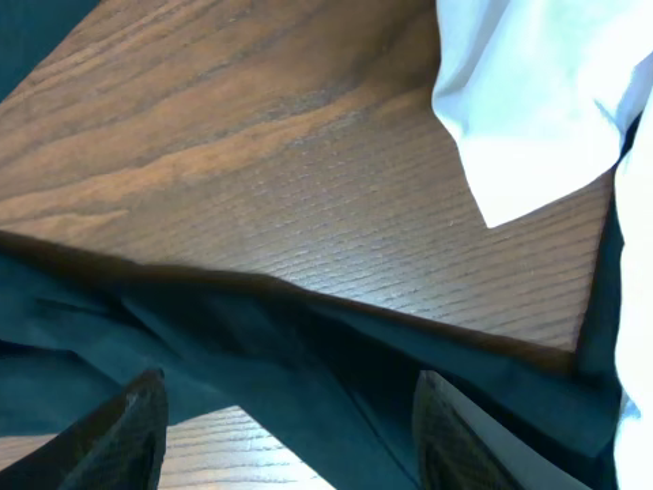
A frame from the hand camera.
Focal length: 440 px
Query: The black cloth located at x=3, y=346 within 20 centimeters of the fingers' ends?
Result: no
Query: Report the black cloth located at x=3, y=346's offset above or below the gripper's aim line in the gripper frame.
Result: down: 9.9 centimeters
